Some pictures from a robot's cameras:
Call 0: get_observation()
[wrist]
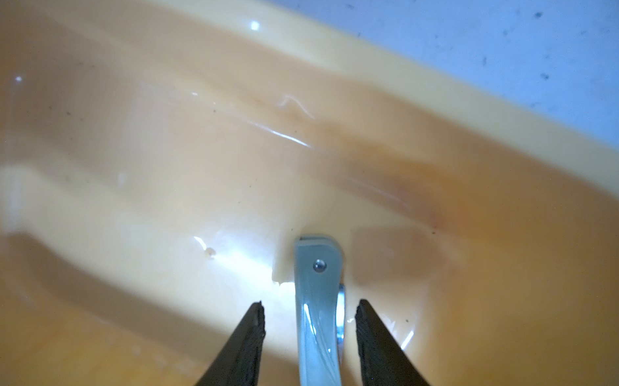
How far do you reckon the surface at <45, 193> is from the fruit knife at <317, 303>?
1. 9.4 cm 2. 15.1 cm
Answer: 2.
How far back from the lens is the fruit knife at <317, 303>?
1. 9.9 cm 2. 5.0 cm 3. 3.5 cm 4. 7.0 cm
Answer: 1.
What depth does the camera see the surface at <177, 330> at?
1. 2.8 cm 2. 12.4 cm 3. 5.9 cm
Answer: 2.
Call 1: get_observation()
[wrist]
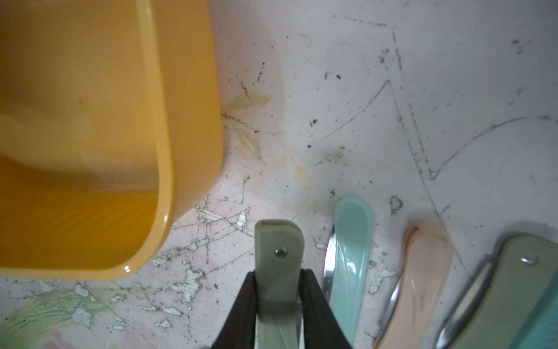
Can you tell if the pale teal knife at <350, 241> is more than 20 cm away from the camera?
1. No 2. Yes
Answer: 1.
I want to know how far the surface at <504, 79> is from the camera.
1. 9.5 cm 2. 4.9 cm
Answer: 1.
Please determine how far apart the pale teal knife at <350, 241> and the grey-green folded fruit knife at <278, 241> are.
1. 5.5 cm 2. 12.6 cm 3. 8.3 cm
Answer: 1.
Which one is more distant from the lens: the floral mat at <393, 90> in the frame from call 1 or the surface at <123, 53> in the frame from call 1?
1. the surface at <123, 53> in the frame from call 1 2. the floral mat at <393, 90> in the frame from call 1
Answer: 1.
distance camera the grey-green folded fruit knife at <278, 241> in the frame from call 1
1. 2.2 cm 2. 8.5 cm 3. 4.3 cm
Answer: 2.
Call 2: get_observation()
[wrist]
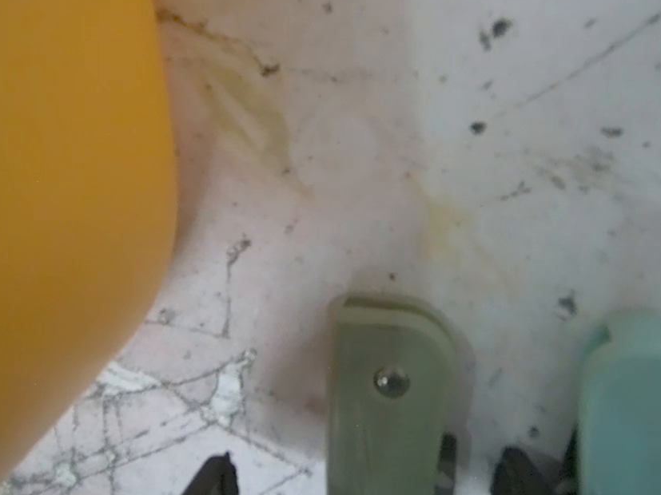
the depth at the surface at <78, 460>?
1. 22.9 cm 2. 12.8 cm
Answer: 2.
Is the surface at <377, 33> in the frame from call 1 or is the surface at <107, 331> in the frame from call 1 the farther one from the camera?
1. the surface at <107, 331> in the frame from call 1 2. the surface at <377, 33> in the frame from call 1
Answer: 1.
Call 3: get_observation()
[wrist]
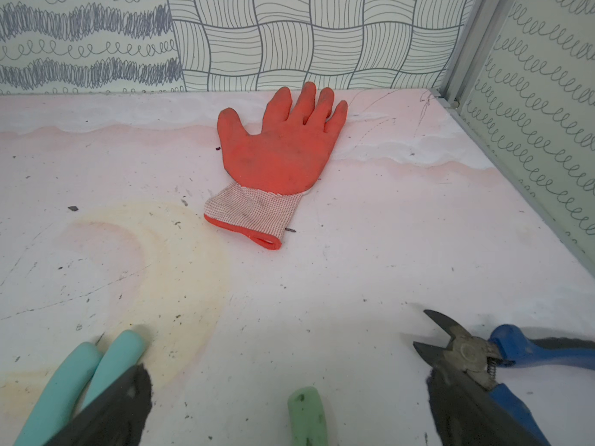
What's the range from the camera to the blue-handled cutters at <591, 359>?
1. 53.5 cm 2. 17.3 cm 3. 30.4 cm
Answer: 2.
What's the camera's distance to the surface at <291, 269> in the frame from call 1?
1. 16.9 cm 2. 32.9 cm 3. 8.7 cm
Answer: 3.
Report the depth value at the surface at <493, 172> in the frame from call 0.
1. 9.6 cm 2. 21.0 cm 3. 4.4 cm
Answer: 1.
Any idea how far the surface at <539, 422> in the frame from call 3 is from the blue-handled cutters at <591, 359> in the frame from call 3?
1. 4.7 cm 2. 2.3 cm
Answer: 1.
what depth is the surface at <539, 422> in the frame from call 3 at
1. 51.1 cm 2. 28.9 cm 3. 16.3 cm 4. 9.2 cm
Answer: 3.
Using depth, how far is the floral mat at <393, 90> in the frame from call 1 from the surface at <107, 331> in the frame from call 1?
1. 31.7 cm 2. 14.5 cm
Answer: 1.
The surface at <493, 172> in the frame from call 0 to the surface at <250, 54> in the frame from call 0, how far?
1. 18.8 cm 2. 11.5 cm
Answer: 2.
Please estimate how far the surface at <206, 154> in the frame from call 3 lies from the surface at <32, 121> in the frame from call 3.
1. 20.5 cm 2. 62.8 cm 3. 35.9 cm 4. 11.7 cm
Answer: 1.
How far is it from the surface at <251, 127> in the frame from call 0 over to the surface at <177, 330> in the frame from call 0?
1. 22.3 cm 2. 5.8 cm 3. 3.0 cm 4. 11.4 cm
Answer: 4.
